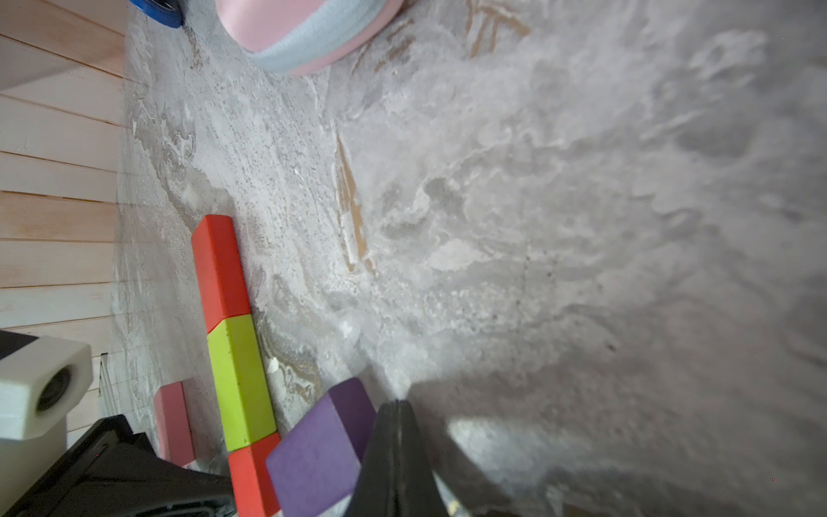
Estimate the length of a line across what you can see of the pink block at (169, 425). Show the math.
Actual span: about 2.5 cm
Edge pixels: (156, 428), (188, 422)
Span in pixels = sqrt((188 - 156)^2 + (428 - 422)^2) = 33 px
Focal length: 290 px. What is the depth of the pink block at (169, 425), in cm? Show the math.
Distance from the camera = focal length * actual span / span in pixels = 290 * 2.5 / 33 = 22.0 cm
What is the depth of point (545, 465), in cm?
7.2
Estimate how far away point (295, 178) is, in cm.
13.9
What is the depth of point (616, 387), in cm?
6.3
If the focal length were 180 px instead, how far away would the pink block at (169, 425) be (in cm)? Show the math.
Distance from the camera = focal length * actual span / span in pixels = 180 * 2.5 / 33 = 13.6 cm
